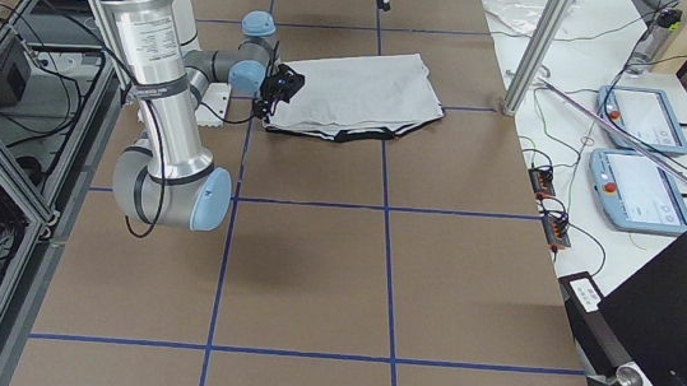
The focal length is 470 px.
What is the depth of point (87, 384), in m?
0.980
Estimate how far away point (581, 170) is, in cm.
145.6
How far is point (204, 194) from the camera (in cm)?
80.9
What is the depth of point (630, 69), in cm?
168.1
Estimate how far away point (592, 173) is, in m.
1.433
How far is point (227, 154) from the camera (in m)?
1.346
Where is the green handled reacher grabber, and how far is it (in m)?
(598, 120), 1.539 m
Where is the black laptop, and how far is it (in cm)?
(659, 312), 86.7 cm
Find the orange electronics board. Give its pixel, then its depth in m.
(542, 184), 1.381 m
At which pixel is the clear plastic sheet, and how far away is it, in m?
(521, 4), 1.970 m
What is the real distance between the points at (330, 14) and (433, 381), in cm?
136.1
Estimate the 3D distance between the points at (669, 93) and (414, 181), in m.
1.106
